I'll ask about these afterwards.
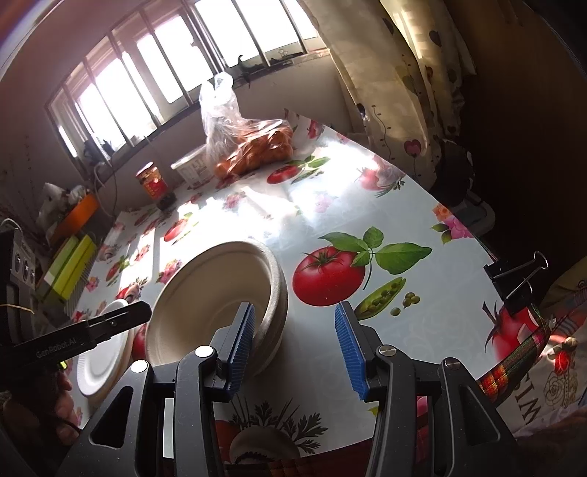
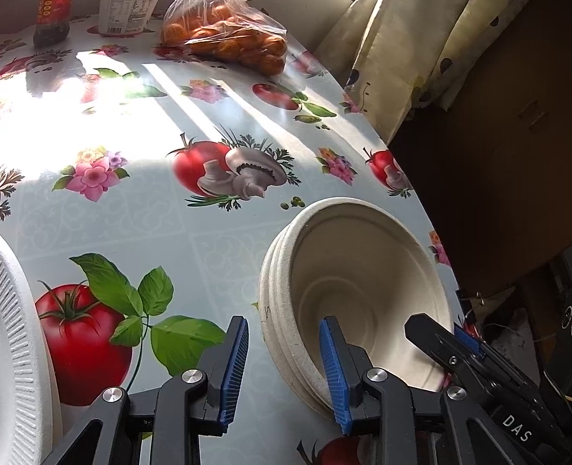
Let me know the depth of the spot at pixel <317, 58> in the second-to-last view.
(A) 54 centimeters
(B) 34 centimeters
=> A
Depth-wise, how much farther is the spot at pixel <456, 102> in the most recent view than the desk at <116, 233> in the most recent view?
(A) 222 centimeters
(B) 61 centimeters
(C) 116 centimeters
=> B
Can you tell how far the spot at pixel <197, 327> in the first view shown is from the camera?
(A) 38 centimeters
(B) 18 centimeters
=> B
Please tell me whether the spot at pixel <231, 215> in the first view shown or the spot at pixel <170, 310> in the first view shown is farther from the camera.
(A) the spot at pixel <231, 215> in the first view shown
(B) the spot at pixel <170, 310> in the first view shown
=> A
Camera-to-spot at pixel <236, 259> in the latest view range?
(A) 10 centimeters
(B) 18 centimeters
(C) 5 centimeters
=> B
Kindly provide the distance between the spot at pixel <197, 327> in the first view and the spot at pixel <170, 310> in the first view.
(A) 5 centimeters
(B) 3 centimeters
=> B
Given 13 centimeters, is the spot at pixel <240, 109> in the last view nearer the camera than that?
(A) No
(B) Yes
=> A
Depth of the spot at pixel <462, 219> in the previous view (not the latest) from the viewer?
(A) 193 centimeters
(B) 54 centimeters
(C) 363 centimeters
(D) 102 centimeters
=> B
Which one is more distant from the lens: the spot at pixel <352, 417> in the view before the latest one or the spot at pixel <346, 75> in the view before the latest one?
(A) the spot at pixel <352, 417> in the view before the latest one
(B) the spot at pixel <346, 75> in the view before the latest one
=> B
